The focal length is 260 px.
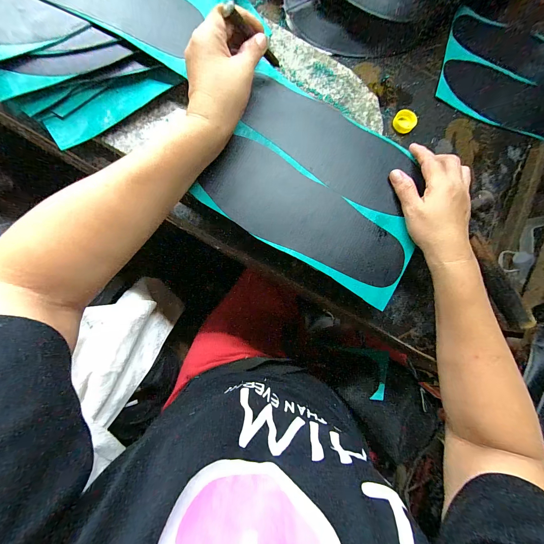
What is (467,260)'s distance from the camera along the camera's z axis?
0.277m

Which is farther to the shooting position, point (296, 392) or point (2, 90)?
point (296, 392)

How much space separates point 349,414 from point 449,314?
0.224m

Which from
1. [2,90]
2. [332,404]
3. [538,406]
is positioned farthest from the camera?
[538,406]

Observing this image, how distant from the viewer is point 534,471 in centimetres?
23.4

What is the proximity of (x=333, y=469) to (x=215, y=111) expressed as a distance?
1.118ft

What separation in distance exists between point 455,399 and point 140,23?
1.791 ft

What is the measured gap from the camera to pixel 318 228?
0.967 feet

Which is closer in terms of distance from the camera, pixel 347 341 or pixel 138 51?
pixel 138 51

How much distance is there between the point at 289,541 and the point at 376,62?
1.852 ft

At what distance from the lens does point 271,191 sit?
0.298 metres

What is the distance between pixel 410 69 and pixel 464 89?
22.7 cm

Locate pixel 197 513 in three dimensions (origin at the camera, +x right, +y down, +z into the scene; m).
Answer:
(-0.049, 0.158, 0.168)

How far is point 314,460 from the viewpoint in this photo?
0.234 metres

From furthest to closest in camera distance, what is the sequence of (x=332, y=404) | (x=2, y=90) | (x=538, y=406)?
(x=538, y=406) > (x=332, y=404) > (x=2, y=90)

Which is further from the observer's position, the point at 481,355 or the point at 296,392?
the point at 296,392

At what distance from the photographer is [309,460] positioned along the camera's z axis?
234 mm

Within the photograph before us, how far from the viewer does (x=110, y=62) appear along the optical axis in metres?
0.292

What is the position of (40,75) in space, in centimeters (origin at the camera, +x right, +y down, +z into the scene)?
(-24.8, -21.0, 27.5)

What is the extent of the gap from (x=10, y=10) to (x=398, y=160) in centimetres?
44.6

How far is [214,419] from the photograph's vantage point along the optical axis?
24.3 cm

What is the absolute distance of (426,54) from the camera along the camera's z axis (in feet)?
1.315

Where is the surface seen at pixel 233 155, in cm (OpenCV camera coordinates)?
(-4.4, -13.5, 29.7)
